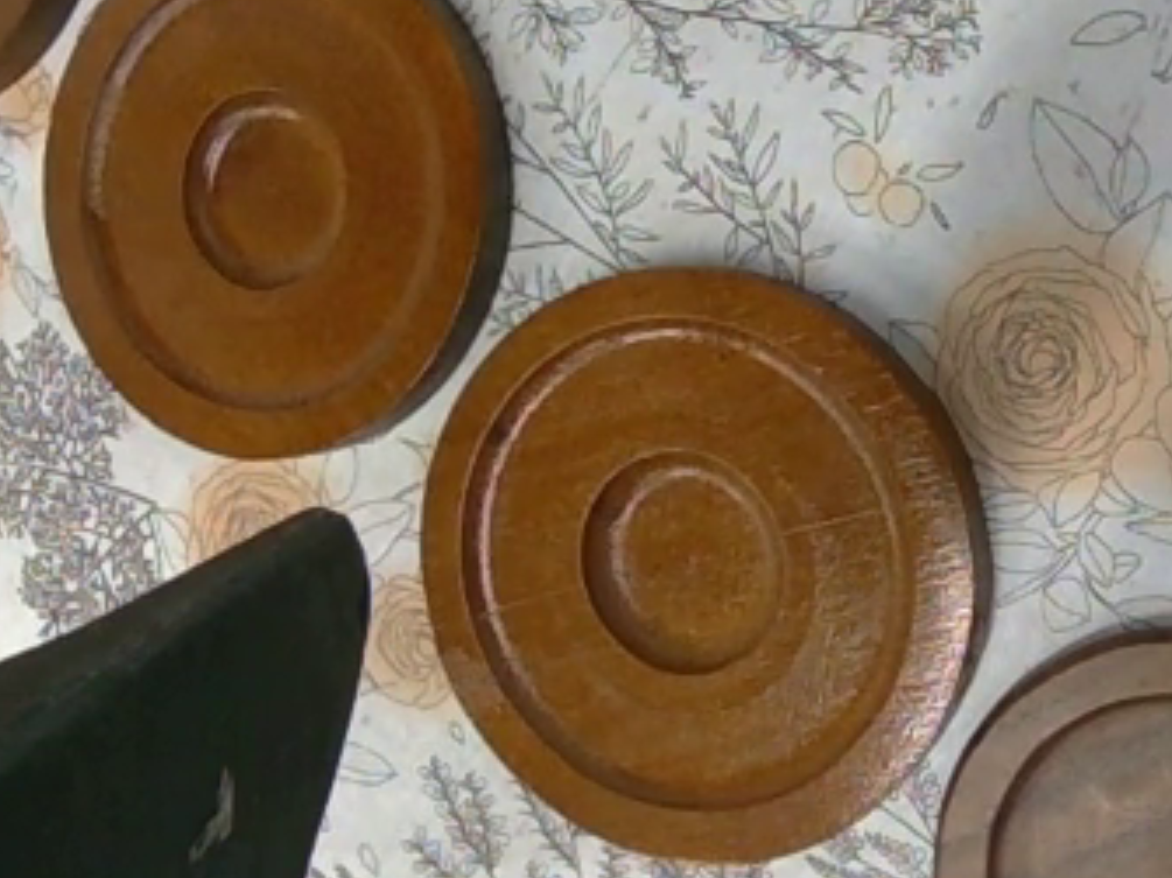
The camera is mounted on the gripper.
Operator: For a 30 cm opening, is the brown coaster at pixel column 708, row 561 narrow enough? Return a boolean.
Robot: True
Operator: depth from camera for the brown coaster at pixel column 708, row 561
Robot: 27.9 cm.
